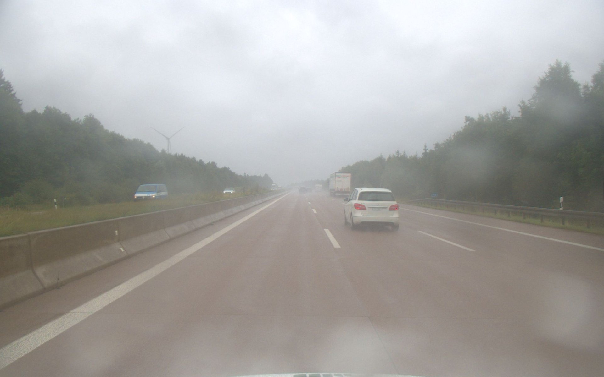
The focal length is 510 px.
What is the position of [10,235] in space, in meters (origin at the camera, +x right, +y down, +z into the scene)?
(-4.06, 0.66, 6.96)

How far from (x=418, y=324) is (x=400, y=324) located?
0.71ft

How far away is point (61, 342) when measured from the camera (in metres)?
4.97

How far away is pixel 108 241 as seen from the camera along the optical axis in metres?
9.73

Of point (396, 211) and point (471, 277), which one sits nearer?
point (471, 277)

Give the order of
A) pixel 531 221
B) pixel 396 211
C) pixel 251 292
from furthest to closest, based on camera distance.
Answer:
pixel 531 221, pixel 396 211, pixel 251 292

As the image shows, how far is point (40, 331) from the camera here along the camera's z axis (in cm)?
527

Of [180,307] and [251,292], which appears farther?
[251,292]

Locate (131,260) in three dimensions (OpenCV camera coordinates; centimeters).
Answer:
(-353, 144, 1024)

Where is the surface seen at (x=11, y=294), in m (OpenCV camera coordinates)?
(-3.71, 1.30, 6.37)

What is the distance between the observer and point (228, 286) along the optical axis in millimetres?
7675

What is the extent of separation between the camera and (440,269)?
385 inches

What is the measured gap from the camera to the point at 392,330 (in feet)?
17.5

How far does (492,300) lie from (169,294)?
4560mm

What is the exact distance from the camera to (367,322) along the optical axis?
19.2 ft

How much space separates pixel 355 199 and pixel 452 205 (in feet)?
109

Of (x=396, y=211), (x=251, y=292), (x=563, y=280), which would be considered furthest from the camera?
(x=396, y=211)

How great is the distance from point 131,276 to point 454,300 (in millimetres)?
5293

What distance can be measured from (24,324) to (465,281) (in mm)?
6461

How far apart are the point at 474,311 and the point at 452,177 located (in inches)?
1698

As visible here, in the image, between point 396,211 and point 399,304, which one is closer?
point 399,304

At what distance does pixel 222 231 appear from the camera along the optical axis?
17.5 meters

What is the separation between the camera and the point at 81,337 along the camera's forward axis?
5.15 metres
